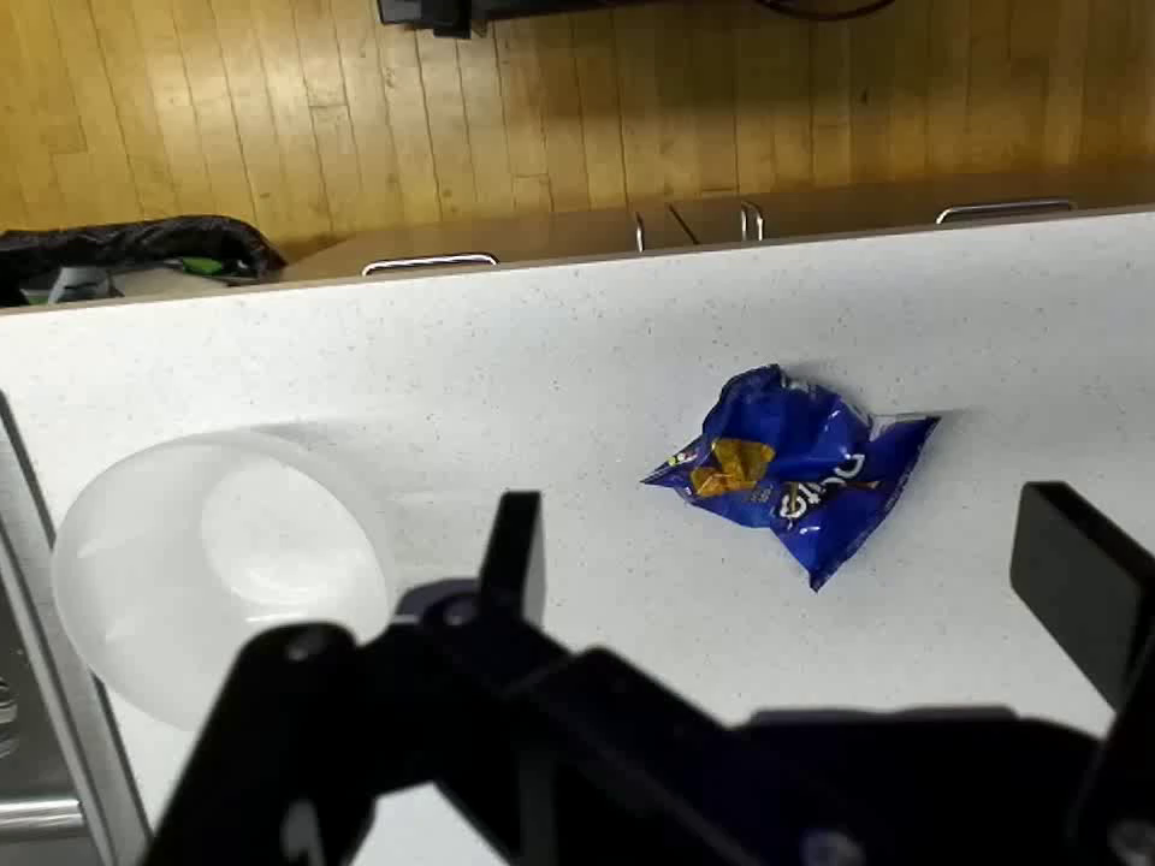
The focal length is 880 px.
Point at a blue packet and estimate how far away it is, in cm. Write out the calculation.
Location: (795, 464)
Opposite edges: (716, 403), (888, 511)
Span in the image = sqrt((888 - 716)**2 + (511 - 403)**2) = 203 px
Physical span ~ 12.7 cm
Depth = focal length * physical span / span in the image = 880 * 12.7 / 203 = 55.1 cm
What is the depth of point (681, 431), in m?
0.58
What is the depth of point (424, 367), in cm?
56.7
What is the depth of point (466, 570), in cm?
61.5
